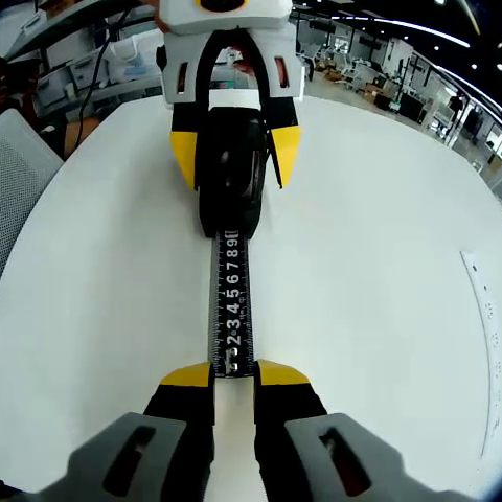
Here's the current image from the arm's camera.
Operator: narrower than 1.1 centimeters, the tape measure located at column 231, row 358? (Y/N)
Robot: N
